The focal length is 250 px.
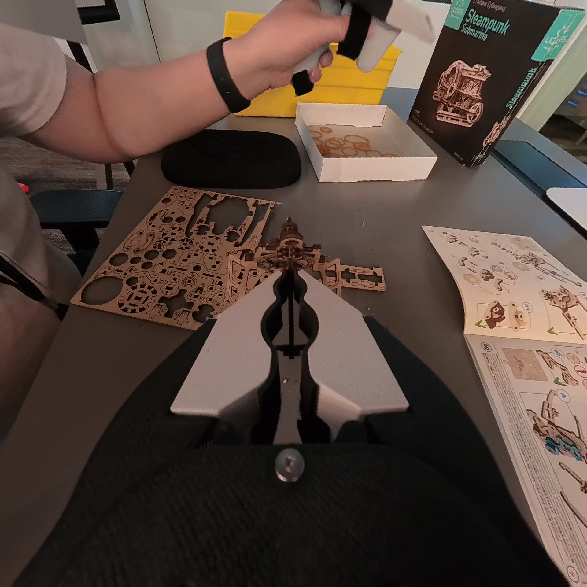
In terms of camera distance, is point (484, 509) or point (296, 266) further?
point (296, 266)

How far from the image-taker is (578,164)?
448 millimetres

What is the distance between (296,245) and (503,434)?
19.8 cm

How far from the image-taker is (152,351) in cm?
18.8

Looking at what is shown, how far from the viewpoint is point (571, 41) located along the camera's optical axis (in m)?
2.038

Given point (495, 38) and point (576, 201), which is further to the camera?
point (576, 201)

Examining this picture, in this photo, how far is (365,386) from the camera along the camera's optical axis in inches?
2.77

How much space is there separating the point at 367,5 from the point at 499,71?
231 millimetres

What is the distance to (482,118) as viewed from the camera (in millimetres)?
363

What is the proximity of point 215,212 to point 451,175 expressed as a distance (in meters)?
0.363

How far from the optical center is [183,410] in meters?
0.064

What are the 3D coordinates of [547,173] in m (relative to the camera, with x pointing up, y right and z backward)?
(0.203, 0.429, -0.416)

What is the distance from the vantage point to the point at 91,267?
0.228 m

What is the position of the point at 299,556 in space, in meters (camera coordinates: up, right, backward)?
(-0.042, 0.001, -0.039)

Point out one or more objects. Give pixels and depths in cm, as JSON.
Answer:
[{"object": "partly built wooden model", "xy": [287, 251], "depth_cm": 14.3}, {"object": "yellow bin", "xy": [343, 82], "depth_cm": 41.9}, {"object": "grey table", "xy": [381, 222], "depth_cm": 30.3}, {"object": "dark kit box", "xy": [476, 79], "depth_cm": 36.3}, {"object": "punched-out wooden parts sheet", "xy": [152, 263], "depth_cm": 23.4}, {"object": "open instruction booklet", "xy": [524, 317], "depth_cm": 22.2}]

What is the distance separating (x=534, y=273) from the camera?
25.4 cm

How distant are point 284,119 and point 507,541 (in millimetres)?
555
